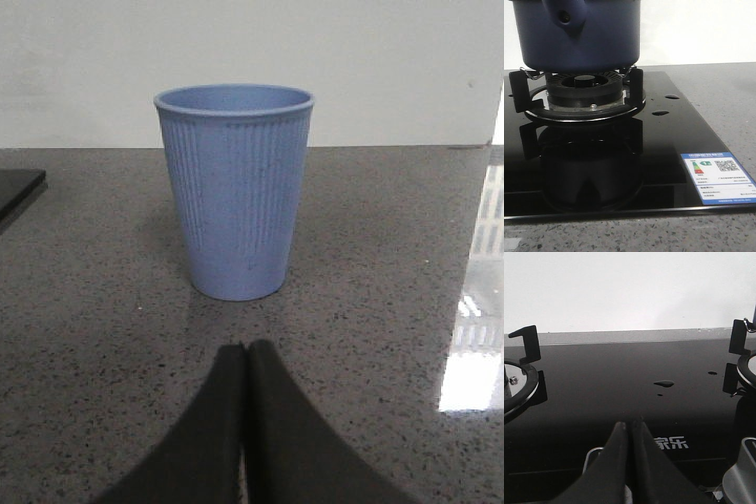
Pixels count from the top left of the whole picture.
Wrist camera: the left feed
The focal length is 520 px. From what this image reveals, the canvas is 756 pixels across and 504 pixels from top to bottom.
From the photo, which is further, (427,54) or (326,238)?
(427,54)

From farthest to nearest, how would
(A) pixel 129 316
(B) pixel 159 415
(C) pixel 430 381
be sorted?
1. (A) pixel 129 316
2. (C) pixel 430 381
3. (B) pixel 159 415

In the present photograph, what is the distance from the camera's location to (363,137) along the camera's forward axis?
570mm

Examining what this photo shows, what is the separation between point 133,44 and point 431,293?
38.7cm

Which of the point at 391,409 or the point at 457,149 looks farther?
the point at 457,149

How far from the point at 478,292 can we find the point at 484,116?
12.98 inches

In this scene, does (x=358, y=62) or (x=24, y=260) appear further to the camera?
(x=358, y=62)

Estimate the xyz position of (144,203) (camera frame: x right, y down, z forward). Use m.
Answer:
(-0.088, -0.039, 0.420)

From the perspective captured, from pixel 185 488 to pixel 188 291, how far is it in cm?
23.8

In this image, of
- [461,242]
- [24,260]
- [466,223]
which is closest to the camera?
[24,260]

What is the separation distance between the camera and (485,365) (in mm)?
245

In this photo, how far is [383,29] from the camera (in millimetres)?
520

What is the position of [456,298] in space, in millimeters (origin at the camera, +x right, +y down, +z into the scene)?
(115, 26, 297)

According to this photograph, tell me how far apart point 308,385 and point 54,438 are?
105 millimetres

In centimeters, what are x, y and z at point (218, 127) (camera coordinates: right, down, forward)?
(-1.5, -5.5, 22.6)

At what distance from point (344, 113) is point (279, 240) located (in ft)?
1.075

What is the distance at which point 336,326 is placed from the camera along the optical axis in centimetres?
26.8

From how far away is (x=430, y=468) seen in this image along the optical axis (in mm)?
192

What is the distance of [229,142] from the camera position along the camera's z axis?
22.9cm

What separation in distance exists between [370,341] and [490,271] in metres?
0.117

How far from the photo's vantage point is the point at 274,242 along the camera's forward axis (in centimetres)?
27.1

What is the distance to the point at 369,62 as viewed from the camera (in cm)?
53.4

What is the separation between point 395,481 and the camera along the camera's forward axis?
187 millimetres
